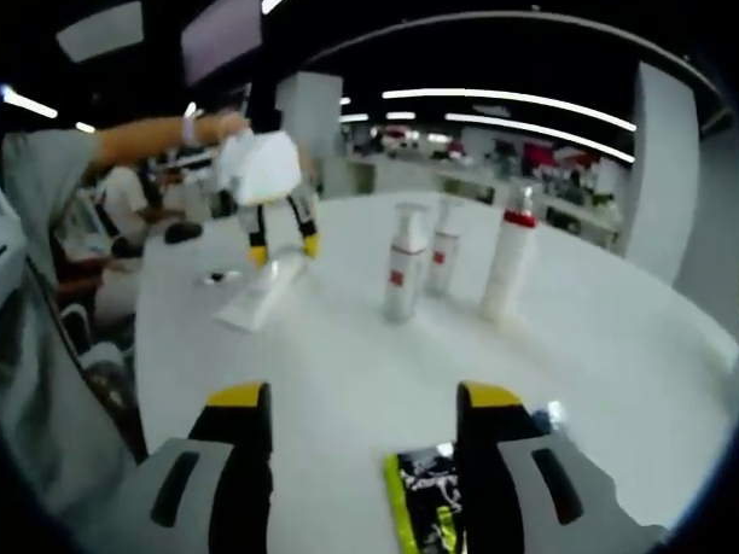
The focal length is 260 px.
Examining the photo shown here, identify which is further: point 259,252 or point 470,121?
point 470,121

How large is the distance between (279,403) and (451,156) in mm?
5000

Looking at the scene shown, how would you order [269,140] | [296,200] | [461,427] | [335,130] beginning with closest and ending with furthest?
1. [461,427]
2. [269,140]
3. [296,200]
4. [335,130]

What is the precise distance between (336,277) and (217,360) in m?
0.20

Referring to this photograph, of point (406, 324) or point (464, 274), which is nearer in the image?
point (406, 324)

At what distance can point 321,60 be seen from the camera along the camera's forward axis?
3033mm

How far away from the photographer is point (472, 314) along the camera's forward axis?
292mm

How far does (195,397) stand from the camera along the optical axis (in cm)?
15.7

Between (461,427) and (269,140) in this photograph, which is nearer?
(461,427)

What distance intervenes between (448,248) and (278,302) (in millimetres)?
212

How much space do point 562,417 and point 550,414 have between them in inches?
0.59

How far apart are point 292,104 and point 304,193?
4104mm

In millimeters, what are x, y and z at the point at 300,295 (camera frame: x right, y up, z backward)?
(-85, -22, -308)

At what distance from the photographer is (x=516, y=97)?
2.82 metres

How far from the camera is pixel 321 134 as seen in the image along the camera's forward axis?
142.07 inches

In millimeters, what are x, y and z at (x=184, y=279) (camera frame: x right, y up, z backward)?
(-280, -4, -315)

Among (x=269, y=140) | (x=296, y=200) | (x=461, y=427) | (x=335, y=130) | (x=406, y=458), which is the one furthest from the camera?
(x=335, y=130)

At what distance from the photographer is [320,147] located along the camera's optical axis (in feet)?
12.05

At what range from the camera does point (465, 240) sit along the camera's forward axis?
53.8 centimetres

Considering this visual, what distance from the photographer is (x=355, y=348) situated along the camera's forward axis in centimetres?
23.5

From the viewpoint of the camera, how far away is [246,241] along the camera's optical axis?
459mm

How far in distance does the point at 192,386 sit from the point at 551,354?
0.36 meters

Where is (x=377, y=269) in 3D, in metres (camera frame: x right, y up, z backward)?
(0.012, 0.011, -0.384)
